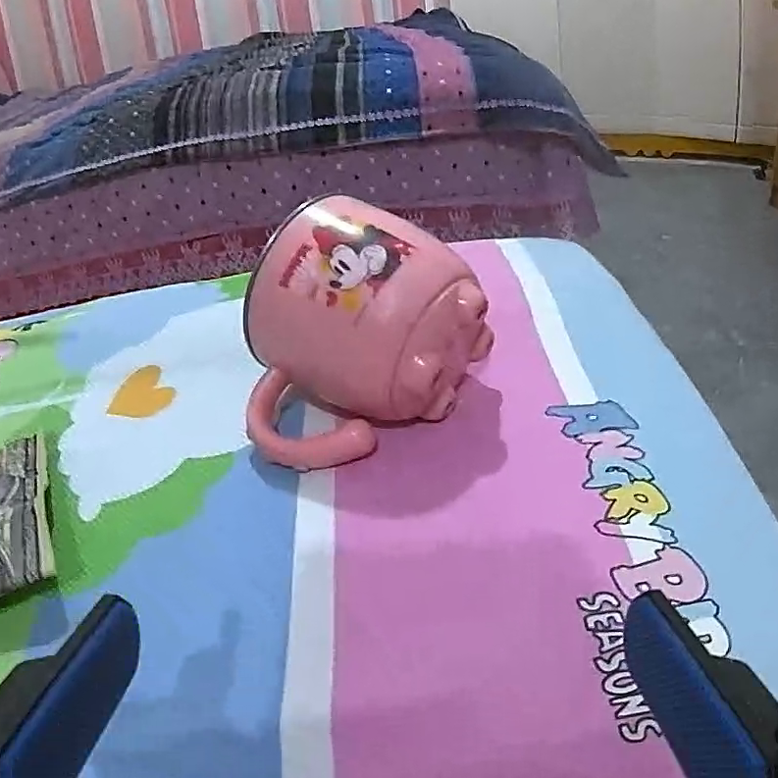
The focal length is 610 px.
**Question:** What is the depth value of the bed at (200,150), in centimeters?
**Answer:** Around 86.4 cm.

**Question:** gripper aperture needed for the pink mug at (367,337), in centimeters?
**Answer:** Somewhere near 9.1 cm.

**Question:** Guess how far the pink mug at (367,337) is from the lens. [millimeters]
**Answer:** Roughly 199 mm from the viewpoint.

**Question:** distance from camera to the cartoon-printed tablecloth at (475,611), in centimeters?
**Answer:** Somewhere near 16.7 cm.

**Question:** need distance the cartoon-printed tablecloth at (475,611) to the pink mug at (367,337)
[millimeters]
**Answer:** That's roughly 94 mm.

